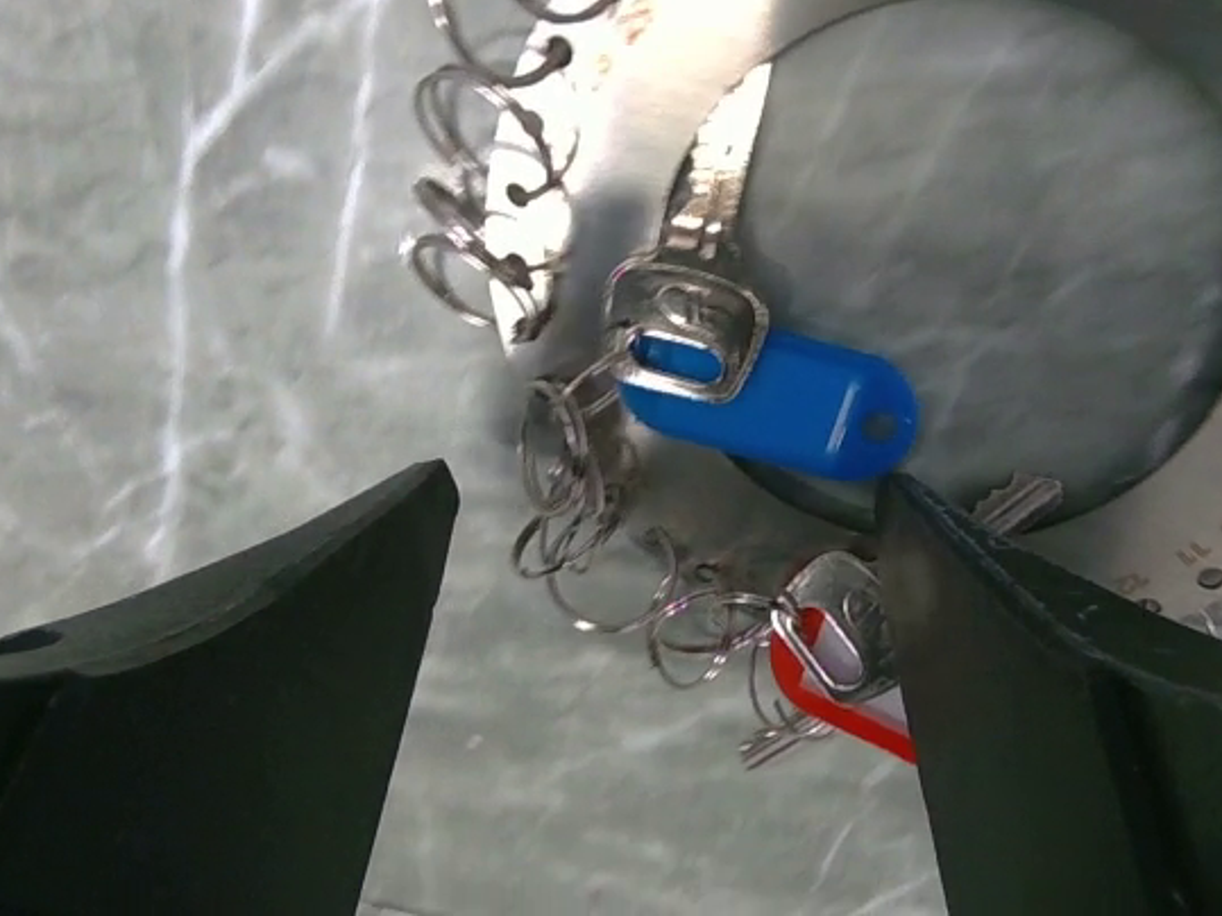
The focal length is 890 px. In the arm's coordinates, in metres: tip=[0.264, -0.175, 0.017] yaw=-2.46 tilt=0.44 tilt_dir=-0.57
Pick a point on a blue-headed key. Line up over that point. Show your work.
Blue-headed key: pixel (722, 382)
Spot straight below the gripper: (669, 456)
Offset right in the image ≈ 0.010 m
Offset up in the image ≈ 0.020 m
Image right, in the arm's axes = (cos(yaw), sin(yaw)) = (cos(-2.46), sin(-2.46)) = (-0.777, -0.630)
Image up, in the arm's axes = (-sin(yaw), cos(yaw)) = (0.630, -0.777)
Move = offset right * image right + offset up * image up = 0.010 * (-0.777, -0.630) + 0.020 * (0.630, -0.777) = (0.005, -0.022) m
New position = tip + move = (0.264, -0.175) + (0.005, -0.022) = (0.269, -0.197) m
Length of the move = sqrt(0.005^2 + (-0.022)^2) = 0.023 m
Lined up before moving (within 0.02 m)? 0.023 >= 0.02, so no
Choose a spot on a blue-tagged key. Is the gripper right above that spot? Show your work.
Blue-tagged key: pixel (826, 411)
Spot straight below the gripper: (669, 456)
Offset right in the image ≈ 0.026 m
Offset up in the image ≈ 0.016 m
Image right, in the arm's axes = (cos(yaw), sin(yaw)) = (cos(-2.46), sin(-2.46)) = (-0.777, -0.630)
Image up, in the arm's axes = (-sin(yaw), cos(yaw)) = (0.630, -0.777)
Move = offset right * image right + offset up * image up = 0.026 * (-0.777, -0.630) + 0.016 * (0.630, -0.777) = (-0.010, -0.029) m
New position = tip + move = (0.264, -0.175) + (-0.010, -0.029) = (0.254, -0.204) m
Length of the move = sqrt((-0.010)^2 + (-0.029)^2) = 0.031 m
Lined up (within 0.02 m)? 0.031 >= 0.02, so no
